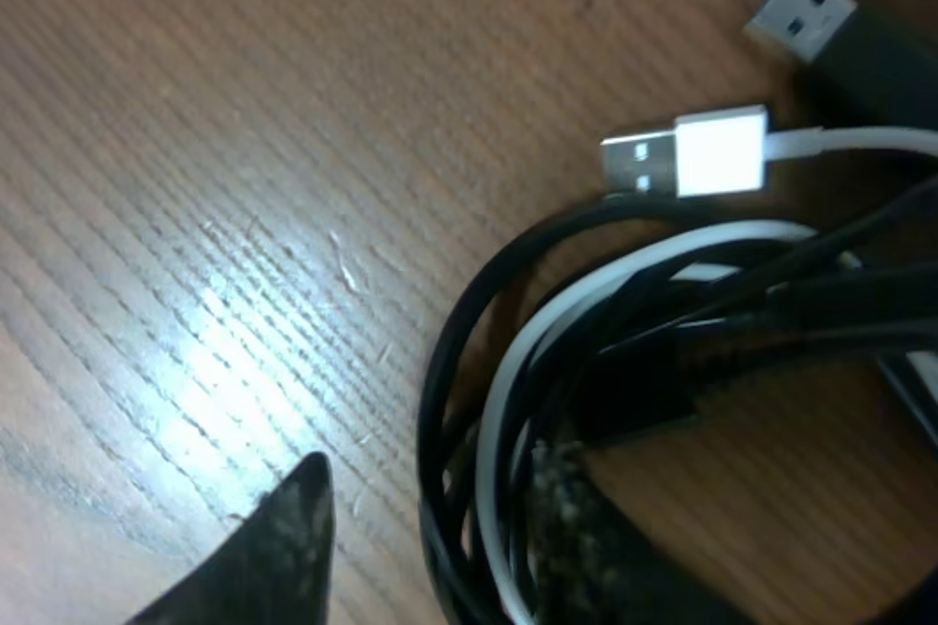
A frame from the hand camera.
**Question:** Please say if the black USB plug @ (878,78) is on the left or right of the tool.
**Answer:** Measured against the claw, the black USB plug @ (878,78) lies right.

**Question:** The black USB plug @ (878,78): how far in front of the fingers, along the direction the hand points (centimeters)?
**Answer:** Counting only the direction the gripper points, the black USB plug @ (878,78) is ahead of the jaw tips by 2.8 centimeters.

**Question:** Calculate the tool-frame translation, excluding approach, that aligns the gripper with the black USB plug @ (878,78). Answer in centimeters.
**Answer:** The sideways and vertical offset from the gripper's axis to the black USB plug @ (878,78) is 7.5 centimeters to the right and 6.6 centimeters up.

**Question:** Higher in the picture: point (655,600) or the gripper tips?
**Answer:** The gripper tips are higher in the picture.

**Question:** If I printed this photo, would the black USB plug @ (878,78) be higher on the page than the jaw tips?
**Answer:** Yes.

